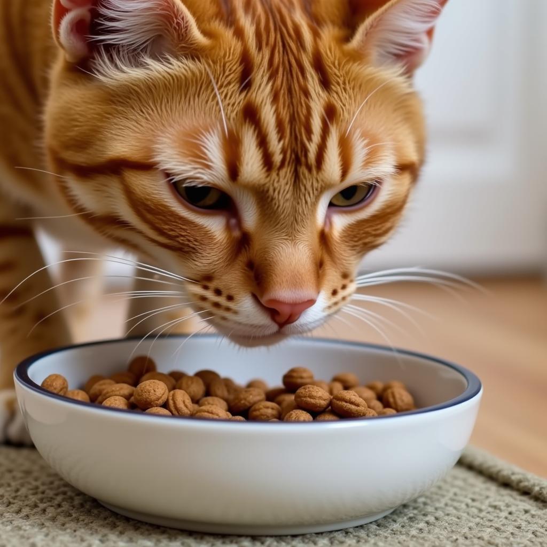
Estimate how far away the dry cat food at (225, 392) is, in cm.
31.0
